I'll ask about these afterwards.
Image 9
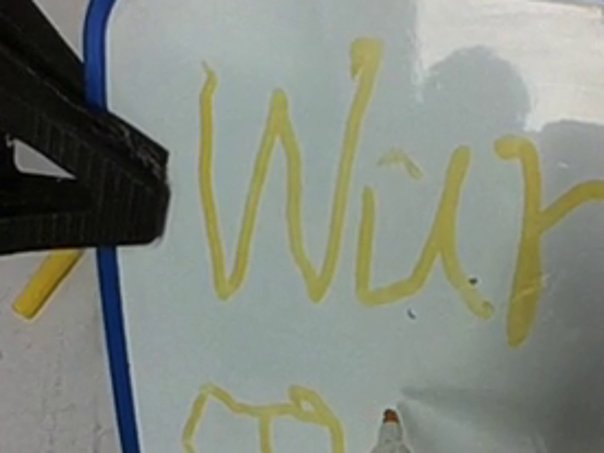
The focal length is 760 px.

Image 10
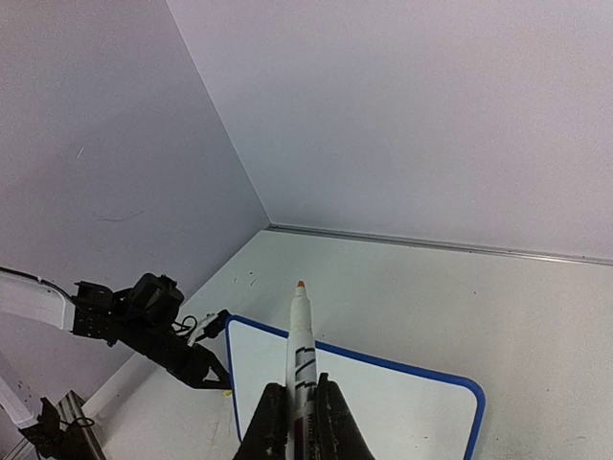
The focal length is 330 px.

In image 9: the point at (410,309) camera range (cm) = 15
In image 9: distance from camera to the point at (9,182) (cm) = 19
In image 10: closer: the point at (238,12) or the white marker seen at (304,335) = white marker seen at (304,335)
